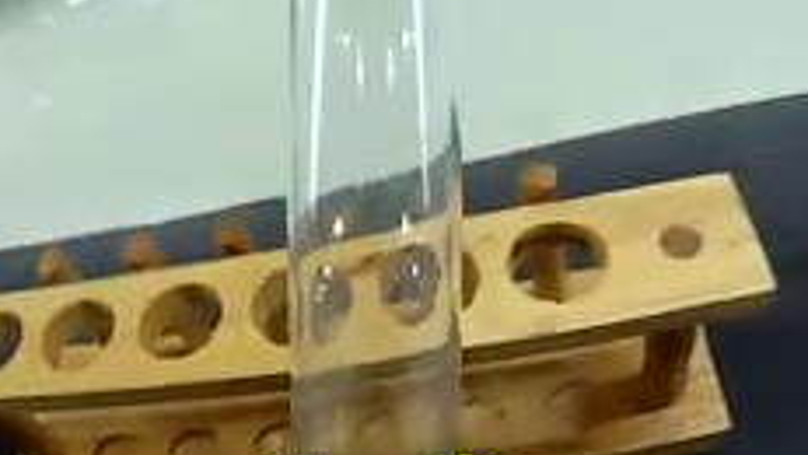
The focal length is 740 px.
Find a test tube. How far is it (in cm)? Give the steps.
Position in the image: (369, 92)
Edge pixels: (293, 330), (457, 327)
Size in the image = √((457 - 293)² + (330 - 327)²) = 164 px
Actual size ≈ 2.2 cm
Distance from the camera = focal length × actual size / size in the image = 740 × 2.2 / 164 = 9.9 cm
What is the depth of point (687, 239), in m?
0.158
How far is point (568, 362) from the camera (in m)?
0.216
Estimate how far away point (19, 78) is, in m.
2.126
